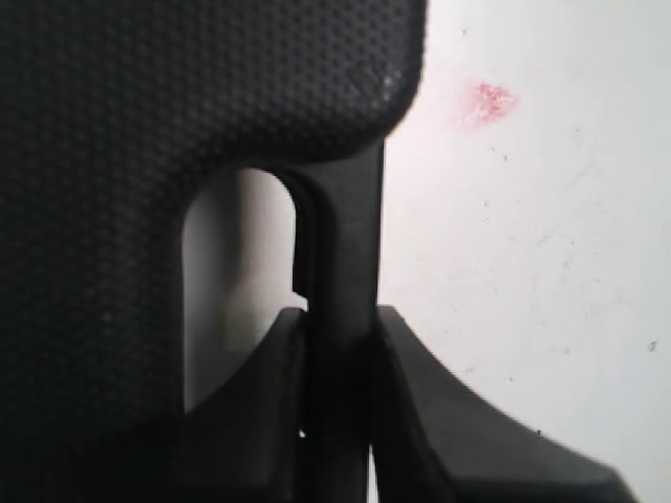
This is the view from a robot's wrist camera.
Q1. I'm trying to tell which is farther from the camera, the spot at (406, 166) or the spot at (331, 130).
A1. The spot at (406, 166).

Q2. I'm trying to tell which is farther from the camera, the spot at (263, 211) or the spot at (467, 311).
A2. The spot at (467, 311).

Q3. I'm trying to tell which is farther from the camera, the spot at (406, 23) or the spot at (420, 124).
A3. The spot at (420, 124).

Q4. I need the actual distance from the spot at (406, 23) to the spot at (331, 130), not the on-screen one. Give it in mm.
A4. 18 mm.

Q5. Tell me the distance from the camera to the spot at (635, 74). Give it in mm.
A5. 178 mm.

